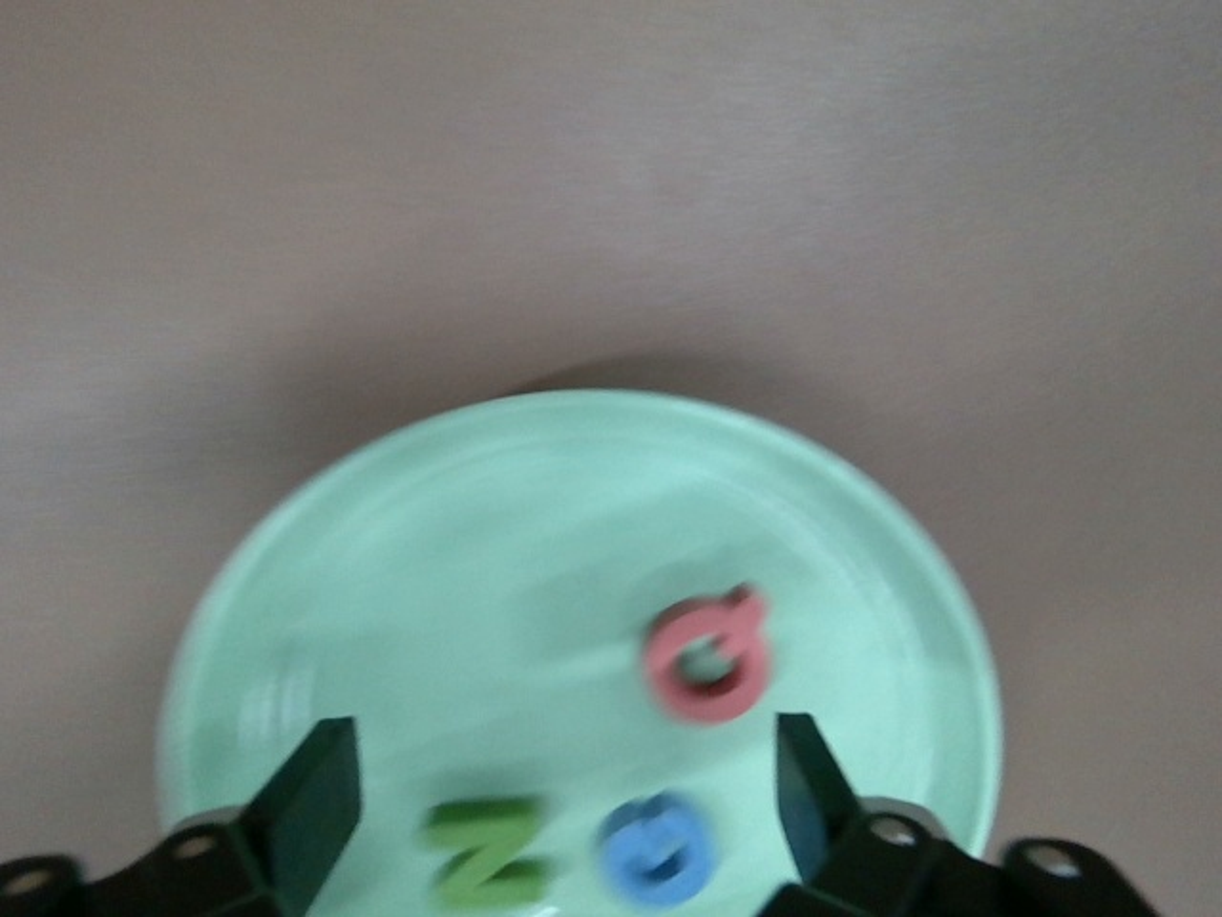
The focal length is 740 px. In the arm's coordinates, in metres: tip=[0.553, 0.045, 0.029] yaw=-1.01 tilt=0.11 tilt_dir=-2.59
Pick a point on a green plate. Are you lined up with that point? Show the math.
Green plate: pixel (455, 591)
Spot straight below the gripper: (572, 667)
Gap right in the image ≈ -0.029 m
Gap up in the image ≈ 0.022 m
Image right, in the arm's axes = (cos(yaw), sin(yaw)) = (cos(-1.01), sin(-1.01)) = (0.532, -0.847)
Image up, in the arm's axes = (-sin(yaw), cos(yaw)) = (0.847, 0.532)
Move = gap right × image right + gap up × image up = -0.029 × (0.532, -0.847) + 0.022 × (0.847, 0.532) = (0.003, 0.036) m
New position = tip + move = (0.553, 0.045) + (0.003, 0.036) = (0.556, 0.081) m
Distance to move = √(0.003² + 0.036²) = 0.036 m
Lined up (within 0.02 m)? 0.036 ≥ 0.02, so no
